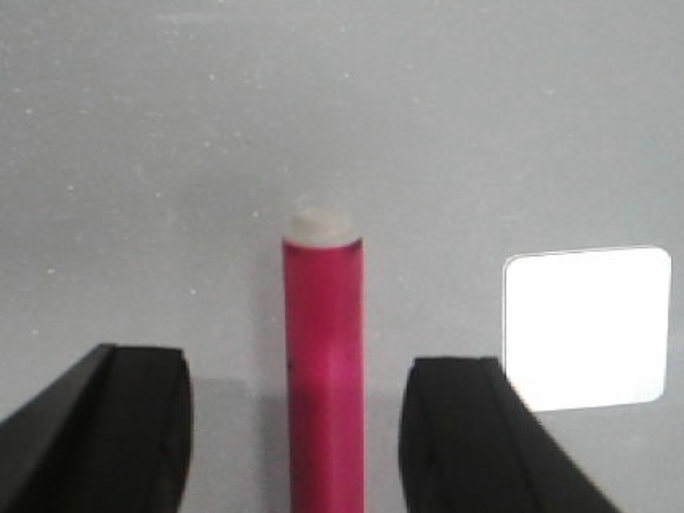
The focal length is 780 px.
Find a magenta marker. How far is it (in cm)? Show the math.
Pixel: (324, 254)
Opposite edges: (290, 429), (362, 428)
Size in pixels = √((362 - 290)² + (429 - 428)²) = 72 px
Real size ≈ 1.5 cm
Distance = focal length · real size / size in pixels = 780 · 1.5 / 72 = 16.2 cm
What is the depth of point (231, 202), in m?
0.160
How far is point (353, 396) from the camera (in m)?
0.161
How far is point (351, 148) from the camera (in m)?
0.159
